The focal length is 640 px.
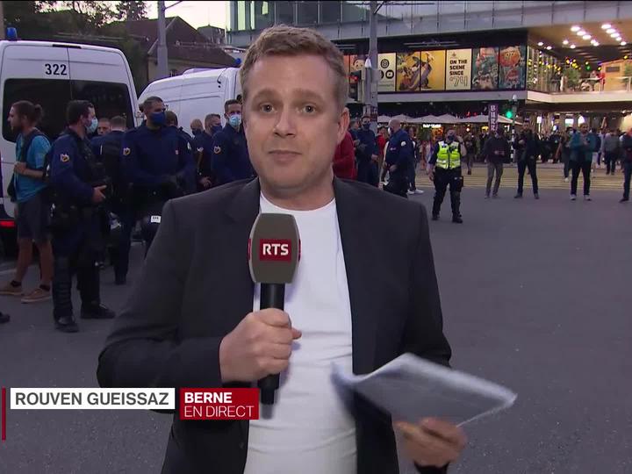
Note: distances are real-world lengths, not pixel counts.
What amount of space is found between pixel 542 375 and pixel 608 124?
44.0 meters

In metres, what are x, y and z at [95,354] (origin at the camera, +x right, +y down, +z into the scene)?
(-1.77, 0.94, 5.01)

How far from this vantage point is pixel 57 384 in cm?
439

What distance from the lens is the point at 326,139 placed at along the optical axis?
1.53 meters

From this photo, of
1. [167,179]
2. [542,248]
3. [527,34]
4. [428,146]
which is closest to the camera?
[167,179]

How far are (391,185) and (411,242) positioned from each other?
35.6ft

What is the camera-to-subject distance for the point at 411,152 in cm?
1235

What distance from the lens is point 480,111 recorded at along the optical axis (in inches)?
1584

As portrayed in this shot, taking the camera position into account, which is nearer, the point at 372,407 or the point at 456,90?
the point at 372,407

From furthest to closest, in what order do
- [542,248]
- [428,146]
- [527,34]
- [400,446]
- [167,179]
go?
[527,34]
[428,146]
[542,248]
[167,179]
[400,446]

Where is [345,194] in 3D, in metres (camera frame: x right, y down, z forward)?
(0.07, -0.11, 1.62)

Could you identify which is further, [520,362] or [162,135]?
[162,135]

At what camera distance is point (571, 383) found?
4.53 metres

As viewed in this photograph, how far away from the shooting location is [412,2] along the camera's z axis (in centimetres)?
3672

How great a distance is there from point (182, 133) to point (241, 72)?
236 inches

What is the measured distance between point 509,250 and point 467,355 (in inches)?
189

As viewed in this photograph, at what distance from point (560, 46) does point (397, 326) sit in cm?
4581

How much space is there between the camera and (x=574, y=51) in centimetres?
4414

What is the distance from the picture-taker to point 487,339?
5433 mm

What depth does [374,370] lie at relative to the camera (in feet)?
4.79

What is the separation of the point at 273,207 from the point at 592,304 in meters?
5.77

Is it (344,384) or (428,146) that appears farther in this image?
(428,146)

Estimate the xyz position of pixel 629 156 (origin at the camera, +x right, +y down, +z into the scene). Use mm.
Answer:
(7336, -1881, 15232)
